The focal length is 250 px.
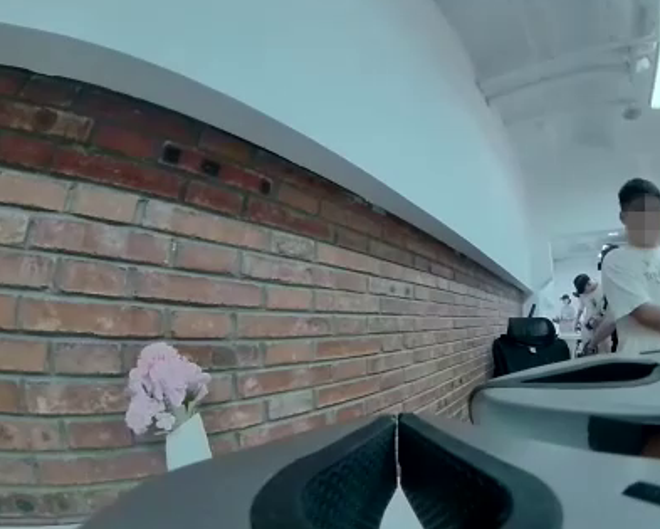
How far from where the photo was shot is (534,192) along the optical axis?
8.105 feet

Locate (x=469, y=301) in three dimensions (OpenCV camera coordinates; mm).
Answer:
(731, 187, 1191)

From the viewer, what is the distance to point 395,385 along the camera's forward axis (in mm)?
721

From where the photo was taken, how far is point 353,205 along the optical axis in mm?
704

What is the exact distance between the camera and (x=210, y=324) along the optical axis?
439mm

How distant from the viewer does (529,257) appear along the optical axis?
2053mm

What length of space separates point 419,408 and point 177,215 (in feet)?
2.982

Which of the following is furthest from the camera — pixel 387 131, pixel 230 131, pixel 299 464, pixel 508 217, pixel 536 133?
pixel 536 133

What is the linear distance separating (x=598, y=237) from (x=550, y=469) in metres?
3.930

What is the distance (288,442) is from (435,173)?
2.786ft

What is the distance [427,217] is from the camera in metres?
0.739

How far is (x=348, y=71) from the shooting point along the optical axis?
521 millimetres

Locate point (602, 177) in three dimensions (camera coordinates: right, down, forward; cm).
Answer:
(293.0, -114.6, 178.1)

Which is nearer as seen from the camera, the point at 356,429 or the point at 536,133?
the point at 356,429

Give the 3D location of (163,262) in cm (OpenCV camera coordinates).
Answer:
(-27.5, -0.8, 40.8)

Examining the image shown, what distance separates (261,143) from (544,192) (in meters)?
3.373

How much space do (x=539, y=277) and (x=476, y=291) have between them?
1977 millimetres

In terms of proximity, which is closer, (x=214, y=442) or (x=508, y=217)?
(x=214, y=442)

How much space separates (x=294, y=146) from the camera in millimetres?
487

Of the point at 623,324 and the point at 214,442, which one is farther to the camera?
the point at 623,324

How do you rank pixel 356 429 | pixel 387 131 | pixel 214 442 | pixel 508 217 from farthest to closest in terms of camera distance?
pixel 508 217 → pixel 387 131 → pixel 214 442 → pixel 356 429

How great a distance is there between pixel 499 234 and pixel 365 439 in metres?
1.524

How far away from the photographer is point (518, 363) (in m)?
1.150
